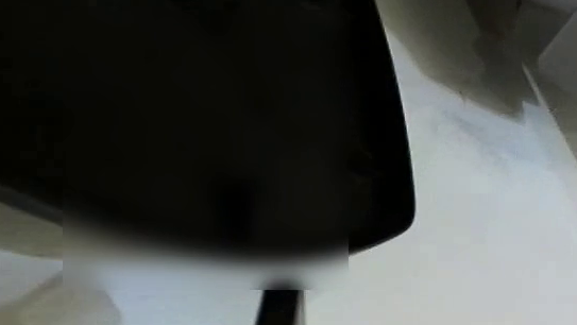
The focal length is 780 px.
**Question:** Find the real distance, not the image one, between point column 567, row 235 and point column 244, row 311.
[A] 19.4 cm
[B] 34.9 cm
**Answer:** [B] 34.9 cm

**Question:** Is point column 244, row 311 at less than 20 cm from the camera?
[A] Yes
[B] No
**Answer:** [B] No

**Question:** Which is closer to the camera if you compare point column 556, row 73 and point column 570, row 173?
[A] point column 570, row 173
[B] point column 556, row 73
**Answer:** [B] point column 556, row 73

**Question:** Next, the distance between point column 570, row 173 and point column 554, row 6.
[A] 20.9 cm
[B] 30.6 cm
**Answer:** [A] 20.9 cm

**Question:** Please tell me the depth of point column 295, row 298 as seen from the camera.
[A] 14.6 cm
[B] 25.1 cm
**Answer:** [A] 14.6 cm

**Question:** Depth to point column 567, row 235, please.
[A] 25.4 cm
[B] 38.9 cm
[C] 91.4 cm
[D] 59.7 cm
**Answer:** [D] 59.7 cm

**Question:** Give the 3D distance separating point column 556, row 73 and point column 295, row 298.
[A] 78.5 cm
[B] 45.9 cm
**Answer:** [B] 45.9 cm

